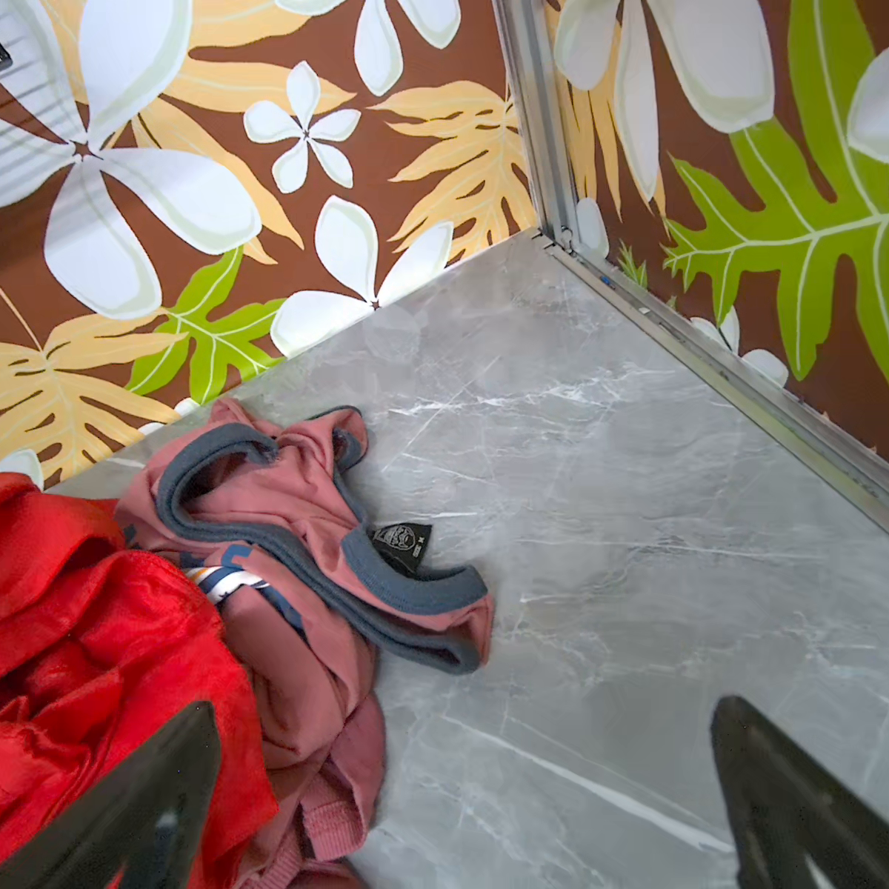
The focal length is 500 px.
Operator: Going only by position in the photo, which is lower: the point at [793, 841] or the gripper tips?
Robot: the point at [793, 841]
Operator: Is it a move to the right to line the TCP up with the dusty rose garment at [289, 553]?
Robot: no
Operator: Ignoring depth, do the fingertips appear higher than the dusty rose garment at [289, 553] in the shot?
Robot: no
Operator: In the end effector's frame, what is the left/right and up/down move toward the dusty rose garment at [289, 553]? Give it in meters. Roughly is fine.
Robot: 0.09 meters to the left, 0.09 meters down
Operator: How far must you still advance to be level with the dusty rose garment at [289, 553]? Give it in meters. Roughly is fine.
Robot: 0.16 meters
